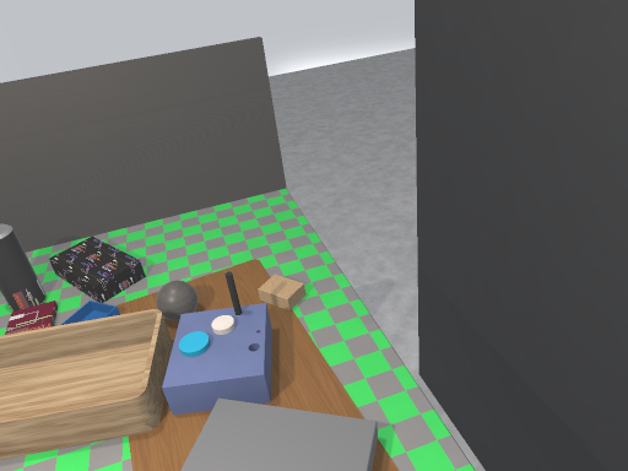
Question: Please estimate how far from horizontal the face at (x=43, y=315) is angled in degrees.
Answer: 0°

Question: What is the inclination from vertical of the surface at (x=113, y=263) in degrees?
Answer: 90°

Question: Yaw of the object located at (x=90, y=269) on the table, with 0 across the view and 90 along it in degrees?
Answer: 40°

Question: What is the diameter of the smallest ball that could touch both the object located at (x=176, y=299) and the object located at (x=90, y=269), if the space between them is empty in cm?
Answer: 10.8 centimetres

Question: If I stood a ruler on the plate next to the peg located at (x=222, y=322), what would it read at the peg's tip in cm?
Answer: 0.7 centimetres

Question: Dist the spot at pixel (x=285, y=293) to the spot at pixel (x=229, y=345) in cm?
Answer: 13.4 centimetres

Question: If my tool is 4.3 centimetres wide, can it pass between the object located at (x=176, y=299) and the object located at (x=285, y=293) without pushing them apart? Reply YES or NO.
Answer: YES

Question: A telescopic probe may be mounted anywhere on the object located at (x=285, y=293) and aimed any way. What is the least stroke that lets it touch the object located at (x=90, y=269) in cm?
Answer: 21.9 centimetres

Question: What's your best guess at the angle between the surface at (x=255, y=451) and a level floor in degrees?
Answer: 0°

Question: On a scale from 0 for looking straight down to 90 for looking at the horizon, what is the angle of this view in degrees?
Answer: 59°

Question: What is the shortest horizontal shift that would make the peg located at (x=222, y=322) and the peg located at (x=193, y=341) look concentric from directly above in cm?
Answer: 4.2 centimetres

